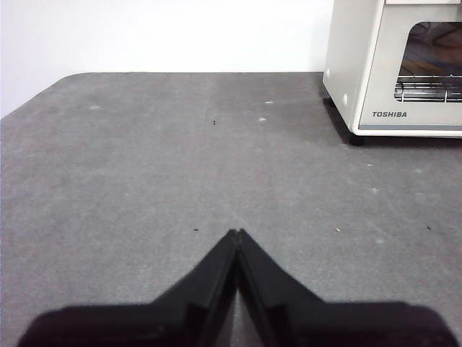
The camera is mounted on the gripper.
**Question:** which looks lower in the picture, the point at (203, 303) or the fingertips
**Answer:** In the picture, the point at (203, 303) appears lower than the fingertips.

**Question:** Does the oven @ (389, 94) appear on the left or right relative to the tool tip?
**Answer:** Confirmed: right.

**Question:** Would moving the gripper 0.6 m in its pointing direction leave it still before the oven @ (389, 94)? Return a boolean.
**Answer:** false

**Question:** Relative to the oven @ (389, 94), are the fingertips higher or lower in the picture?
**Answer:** In the picture, the fingertips appear lower than the oven @ (389, 94).

